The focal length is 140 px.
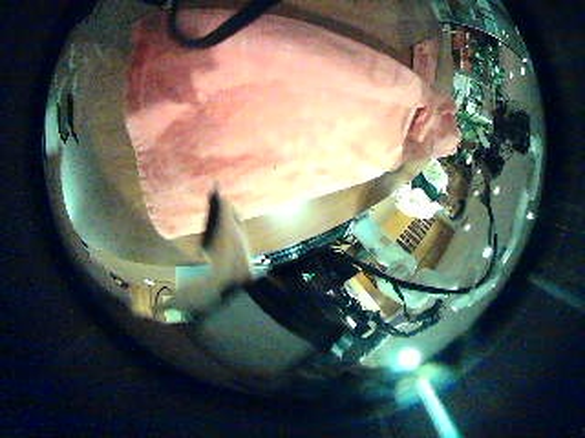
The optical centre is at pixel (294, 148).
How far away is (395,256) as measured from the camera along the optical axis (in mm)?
326

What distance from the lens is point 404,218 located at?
3.75m

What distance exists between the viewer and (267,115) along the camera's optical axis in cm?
10.9

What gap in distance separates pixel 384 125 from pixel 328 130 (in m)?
0.10

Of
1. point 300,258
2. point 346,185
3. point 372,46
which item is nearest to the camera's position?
point 372,46

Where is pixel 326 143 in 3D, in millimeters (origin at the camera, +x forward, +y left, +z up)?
(145, -34, 5)

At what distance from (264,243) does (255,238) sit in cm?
3.1

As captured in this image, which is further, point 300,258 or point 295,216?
point 300,258

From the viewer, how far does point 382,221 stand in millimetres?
3628

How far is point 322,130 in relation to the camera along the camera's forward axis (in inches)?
5.33

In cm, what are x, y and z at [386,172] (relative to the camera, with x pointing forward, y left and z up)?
(29.3, -22.2, -6.0)

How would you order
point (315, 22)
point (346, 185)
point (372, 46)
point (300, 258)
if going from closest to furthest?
1. point (315, 22)
2. point (372, 46)
3. point (346, 185)
4. point (300, 258)

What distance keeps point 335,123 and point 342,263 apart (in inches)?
23.52

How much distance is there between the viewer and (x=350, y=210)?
287mm

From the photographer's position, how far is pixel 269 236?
0.20m

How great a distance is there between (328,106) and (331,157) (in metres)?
0.06

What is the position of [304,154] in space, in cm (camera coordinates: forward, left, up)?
(13.8, -1.0, -0.7)

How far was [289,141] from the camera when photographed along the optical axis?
12.4 cm

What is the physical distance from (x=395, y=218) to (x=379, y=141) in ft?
18.67

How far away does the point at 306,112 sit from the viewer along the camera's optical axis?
0.394 feet

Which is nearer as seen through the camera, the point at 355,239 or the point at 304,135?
the point at 304,135

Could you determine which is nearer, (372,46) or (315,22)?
(315,22)

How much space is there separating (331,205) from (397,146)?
163mm
